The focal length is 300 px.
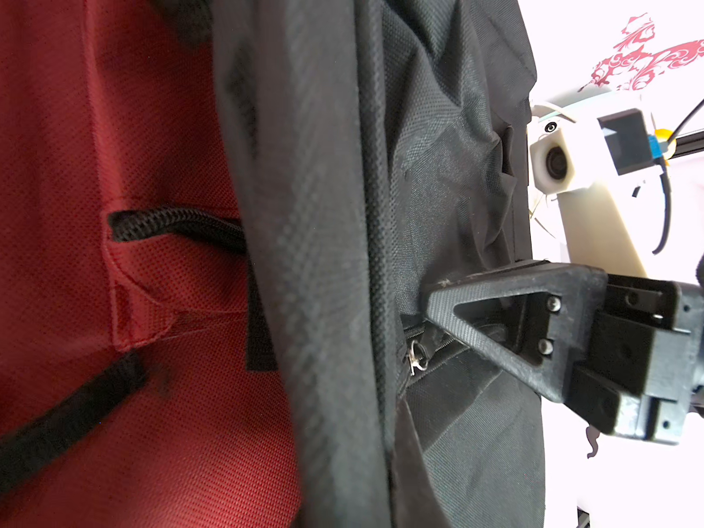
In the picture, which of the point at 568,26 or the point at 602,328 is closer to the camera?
the point at 602,328

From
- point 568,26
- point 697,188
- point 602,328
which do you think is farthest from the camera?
point 697,188

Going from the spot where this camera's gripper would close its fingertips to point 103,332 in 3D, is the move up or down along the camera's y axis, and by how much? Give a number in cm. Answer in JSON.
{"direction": "up", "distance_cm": 3.1}

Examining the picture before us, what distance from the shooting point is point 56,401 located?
75 mm

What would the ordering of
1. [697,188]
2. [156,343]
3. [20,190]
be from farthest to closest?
[697,188] > [156,343] > [20,190]

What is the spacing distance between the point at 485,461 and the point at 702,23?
67.0 centimetres

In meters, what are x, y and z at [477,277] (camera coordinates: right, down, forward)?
(0.068, 0.007, 0.158)

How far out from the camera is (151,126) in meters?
0.077

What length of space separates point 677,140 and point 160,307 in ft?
3.182

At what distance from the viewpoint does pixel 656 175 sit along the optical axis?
0.144 meters

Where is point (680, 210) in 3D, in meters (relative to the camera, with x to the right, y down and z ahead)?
(0.711, -0.108, 0.604)

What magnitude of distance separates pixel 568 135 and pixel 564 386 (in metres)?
0.119

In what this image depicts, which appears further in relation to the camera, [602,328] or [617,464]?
[617,464]

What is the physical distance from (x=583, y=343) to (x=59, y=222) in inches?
7.80

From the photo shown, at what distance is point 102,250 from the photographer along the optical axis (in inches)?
2.96

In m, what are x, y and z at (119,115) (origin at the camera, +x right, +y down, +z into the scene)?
(-0.056, -0.034, 0.073)

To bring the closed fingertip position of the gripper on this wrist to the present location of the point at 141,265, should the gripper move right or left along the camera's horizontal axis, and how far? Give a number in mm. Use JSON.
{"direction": "left", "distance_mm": 58}

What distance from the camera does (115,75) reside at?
7.2 centimetres

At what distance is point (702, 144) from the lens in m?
0.584

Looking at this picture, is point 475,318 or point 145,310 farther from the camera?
point 475,318

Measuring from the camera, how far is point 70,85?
70mm

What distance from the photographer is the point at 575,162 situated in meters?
0.148

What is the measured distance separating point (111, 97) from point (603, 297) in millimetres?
197

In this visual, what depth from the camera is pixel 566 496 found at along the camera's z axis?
21.28 inches

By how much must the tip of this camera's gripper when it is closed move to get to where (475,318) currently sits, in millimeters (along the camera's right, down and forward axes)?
(65, -20, 67)

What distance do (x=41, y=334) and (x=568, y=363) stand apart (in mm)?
192

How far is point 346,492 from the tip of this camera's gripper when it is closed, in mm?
43
